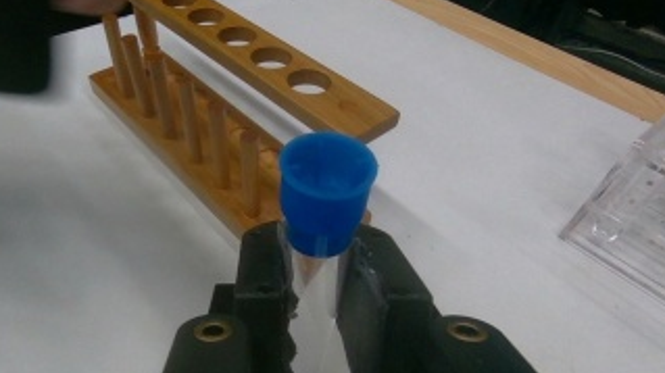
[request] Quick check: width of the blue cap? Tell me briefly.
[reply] Approximately 1.3 cm.
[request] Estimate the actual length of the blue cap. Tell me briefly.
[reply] About 2.0 cm, I think.
